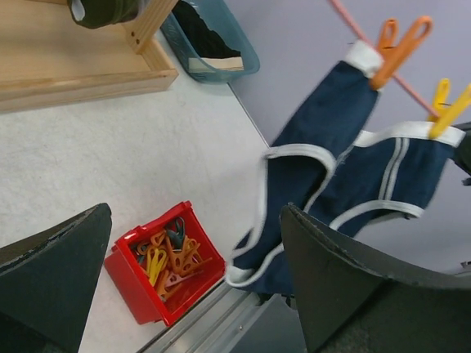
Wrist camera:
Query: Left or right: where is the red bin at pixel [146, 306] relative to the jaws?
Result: left
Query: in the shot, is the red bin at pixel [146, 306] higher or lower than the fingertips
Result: lower
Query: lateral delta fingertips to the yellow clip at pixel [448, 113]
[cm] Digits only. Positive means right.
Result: 22.3
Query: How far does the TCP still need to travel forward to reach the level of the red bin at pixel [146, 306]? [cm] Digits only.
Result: 4.2
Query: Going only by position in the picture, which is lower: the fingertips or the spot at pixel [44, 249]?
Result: the spot at pixel [44, 249]
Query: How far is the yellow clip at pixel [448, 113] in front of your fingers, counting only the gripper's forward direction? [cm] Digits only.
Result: 14.9
